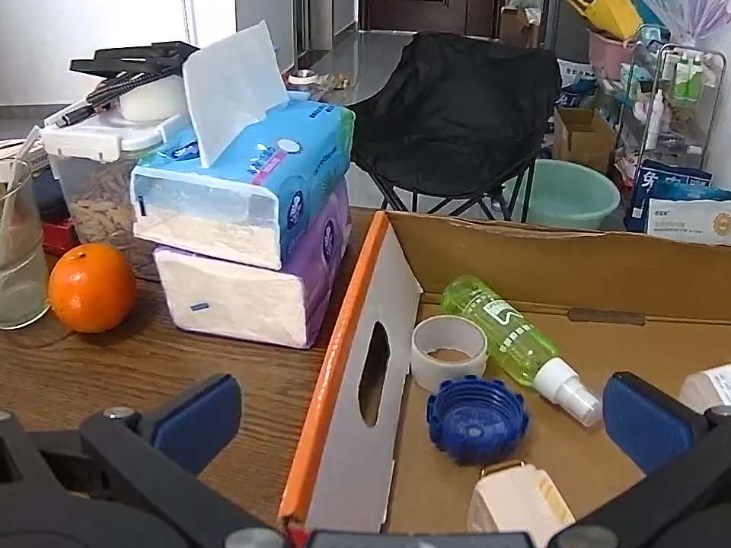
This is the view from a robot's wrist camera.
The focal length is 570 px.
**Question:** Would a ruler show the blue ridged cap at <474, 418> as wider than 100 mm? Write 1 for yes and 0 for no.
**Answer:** 0

